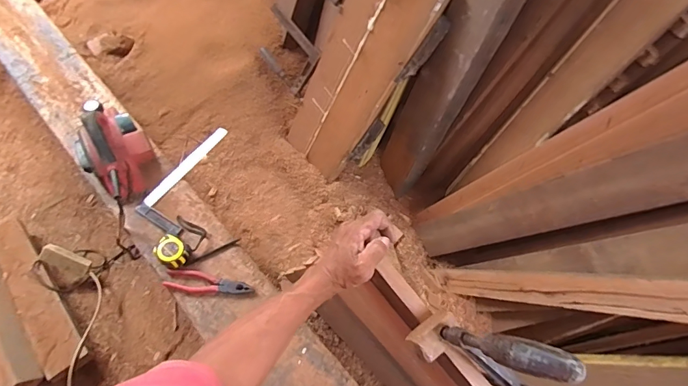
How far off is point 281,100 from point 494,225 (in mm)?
779

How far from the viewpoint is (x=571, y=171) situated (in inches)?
32.33

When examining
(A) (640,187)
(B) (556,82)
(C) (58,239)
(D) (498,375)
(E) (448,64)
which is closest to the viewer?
(D) (498,375)

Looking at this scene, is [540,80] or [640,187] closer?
[640,187]

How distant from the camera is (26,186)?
1774 mm

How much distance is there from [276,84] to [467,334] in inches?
43.17

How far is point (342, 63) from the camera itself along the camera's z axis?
3.621 feet

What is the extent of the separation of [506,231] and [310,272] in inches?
24.23

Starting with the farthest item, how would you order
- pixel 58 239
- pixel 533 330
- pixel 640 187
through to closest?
1. pixel 58 239
2. pixel 533 330
3. pixel 640 187

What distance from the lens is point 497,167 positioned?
1001 millimetres

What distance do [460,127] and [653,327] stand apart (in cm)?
60.7

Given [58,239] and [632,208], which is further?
[58,239]

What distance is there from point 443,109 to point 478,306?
551 millimetres

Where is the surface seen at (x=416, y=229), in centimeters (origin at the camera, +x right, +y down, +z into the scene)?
(22.6, 11.2, 127.3)

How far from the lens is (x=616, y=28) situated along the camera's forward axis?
2.261 ft

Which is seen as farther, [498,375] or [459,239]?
[459,239]

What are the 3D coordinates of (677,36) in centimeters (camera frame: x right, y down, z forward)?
(50.8, -23.9, 62.2)

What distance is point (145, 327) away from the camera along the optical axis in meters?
1.48

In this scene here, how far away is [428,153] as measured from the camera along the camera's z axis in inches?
43.58

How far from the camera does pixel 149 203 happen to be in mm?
1022

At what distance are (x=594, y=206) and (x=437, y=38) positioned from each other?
0.48m

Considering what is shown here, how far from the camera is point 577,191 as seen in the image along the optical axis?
81.5 cm

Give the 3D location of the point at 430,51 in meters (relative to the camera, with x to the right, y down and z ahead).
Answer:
(0.195, -0.319, 0.939)
